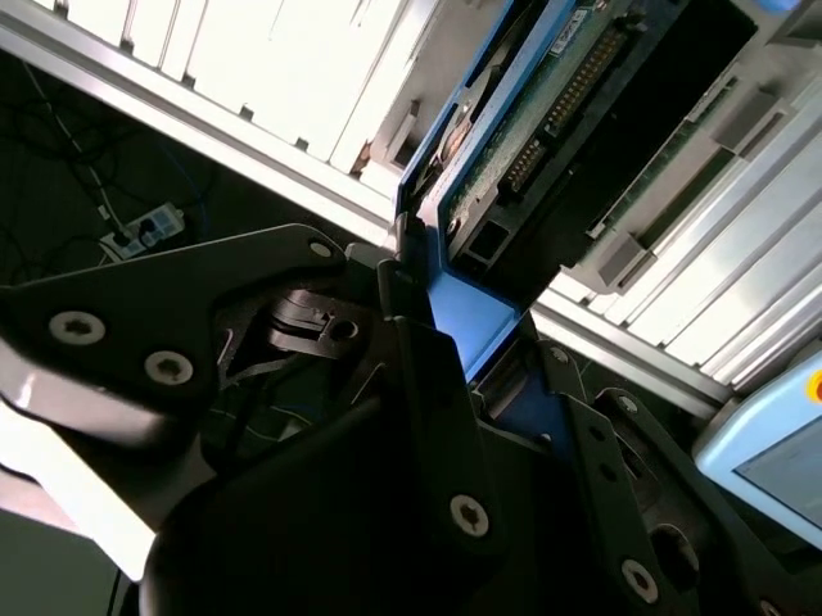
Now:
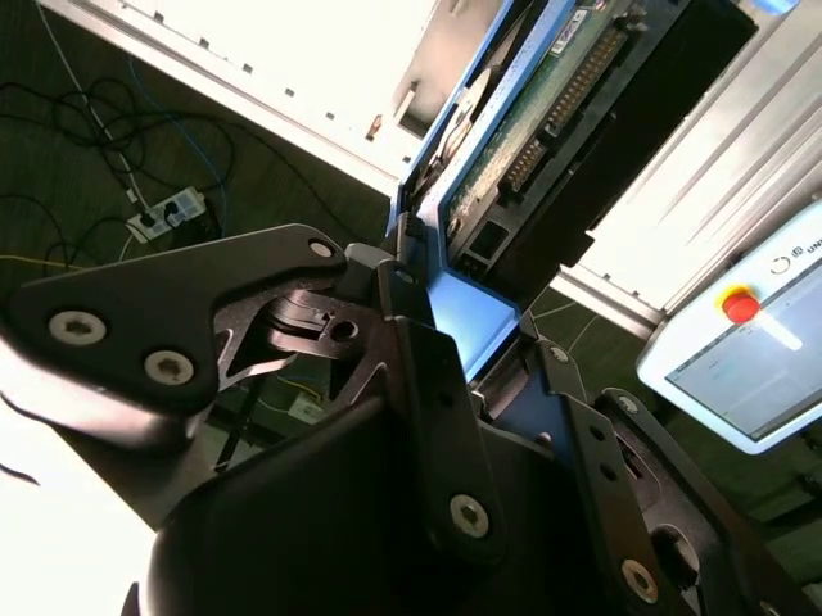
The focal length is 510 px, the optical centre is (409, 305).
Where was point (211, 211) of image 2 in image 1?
[190, 229]
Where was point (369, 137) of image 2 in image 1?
[355, 173]
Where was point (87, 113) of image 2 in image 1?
[53, 123]
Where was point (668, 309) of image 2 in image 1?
[736, 385]
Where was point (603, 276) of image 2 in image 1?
[655, 345]
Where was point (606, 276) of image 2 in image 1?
[661, 345]
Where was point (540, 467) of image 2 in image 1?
on the gripper
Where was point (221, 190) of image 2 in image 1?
[201, 206]
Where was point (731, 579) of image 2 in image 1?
on the gripper
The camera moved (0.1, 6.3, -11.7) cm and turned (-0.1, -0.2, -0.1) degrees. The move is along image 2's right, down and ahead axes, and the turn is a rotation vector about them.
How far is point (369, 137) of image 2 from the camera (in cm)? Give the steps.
Match in image 1: (355, 173)
Lens distortion: small
Without the rotation = (355, 173) rotated by (0.1, 0.2, 0.1) degrees = (357, 172)
Parallax in y = 172 - 137 = 35 px
Pixels from centre = 172 - 305 = -133 px
Depth = (focal length * move down - pixels from centre * move ahead) / parallax = (510 * 6.3 - (-133) * (-11.7)) / 35 = (3213 - 1556.1) / 35 = 1656.9 / 35 = 47.3 cm
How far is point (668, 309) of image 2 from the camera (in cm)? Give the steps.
Match in image 1: (736, 385)
Lens distortion: small
Without the rotation = (736, 385) rotated by (0.1, 0.2, 0.1) degrees = (738, 385)
Parallax in y = 385 - 309 = 76 px
Pixels from centre = 385 - 305 = 80 px
Depth = (focal length * move down - pixels from centre * move ahead) / parallax = (510 * 6.3 - 80 * (-11.7)) / 76 = (3213 - (-936)) / 76 = 4149 / 76 = 54.6 cm
